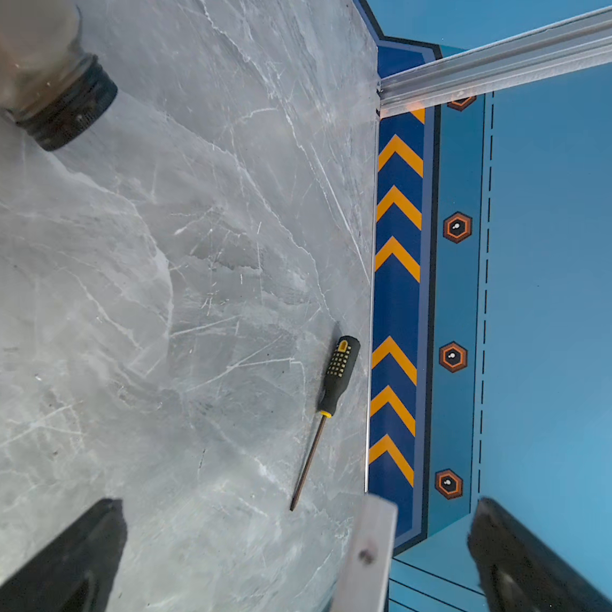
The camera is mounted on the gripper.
### If I tell someone standing where the camera is to look left of the screwdriver at (348,348) to find the beige black-capped bottle at (6,47), is that correct advice?
yes

### If a grayscale depth render shows close things white and distant things black, which would be whiter, the beige black-capped bottle at (6,47) or the screwdriver at (348,348)?
the beige black-capped bottle

### After turning the image a quarter turn clockwise, would the beige black-capped bottle at (6,47) sit below or above the screwdriver at (348,348)?
above

### Adding atmospheric haze in post, where far objects fade toward gray, which of the screwdriver at (348,348) or the beige black-capped bottle at (6,47) would fade more toward gray?
the screwdriver

